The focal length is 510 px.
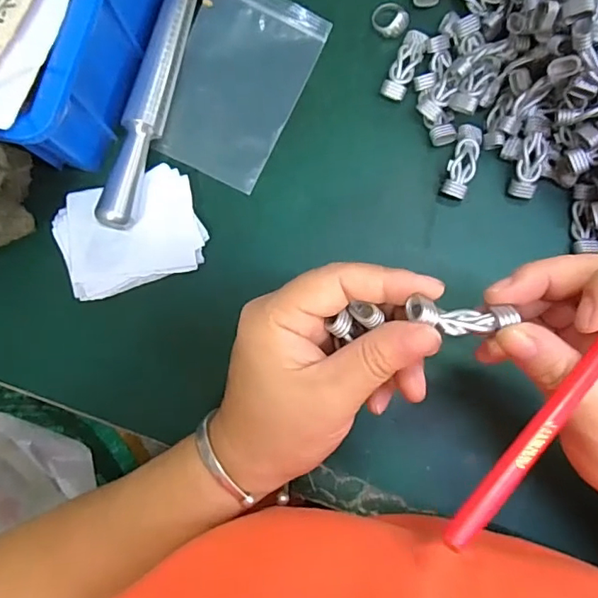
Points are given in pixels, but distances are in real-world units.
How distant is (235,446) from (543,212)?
23.3 centimetres

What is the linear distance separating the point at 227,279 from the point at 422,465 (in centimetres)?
15.9

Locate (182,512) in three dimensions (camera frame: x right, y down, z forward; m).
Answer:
(-0.050, 0.091, 0.221)

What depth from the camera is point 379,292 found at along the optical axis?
207 millimetres

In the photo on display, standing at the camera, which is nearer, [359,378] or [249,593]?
[249,593]

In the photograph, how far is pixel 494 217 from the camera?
315 millimetres

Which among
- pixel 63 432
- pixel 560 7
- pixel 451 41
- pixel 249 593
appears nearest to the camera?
pixel 249 593

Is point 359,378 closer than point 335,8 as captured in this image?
Yes

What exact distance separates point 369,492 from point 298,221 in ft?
0.542

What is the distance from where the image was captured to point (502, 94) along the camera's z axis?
0.311 metres

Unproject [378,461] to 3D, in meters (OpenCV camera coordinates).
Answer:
(0.047, 0.095, 0.301)

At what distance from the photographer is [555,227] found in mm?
312

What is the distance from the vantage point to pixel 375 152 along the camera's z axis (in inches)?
12.59

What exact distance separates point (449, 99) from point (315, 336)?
183mm

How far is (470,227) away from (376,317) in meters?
0.139

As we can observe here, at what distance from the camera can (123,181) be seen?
294 millimetres

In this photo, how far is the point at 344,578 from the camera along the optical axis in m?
0.188

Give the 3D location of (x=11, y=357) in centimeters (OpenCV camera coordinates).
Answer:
(-17.2, 3.5, 31.0)

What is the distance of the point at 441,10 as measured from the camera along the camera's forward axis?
1.051 feet

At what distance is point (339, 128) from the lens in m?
0.322

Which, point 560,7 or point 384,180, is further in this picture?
point 384,180

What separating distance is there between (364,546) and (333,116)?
0.244 meters

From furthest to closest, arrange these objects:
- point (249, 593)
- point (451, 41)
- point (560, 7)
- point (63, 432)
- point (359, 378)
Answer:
point (63, 432), point (451, 41), point (560, 7), point (359, 378), point (249, 593)
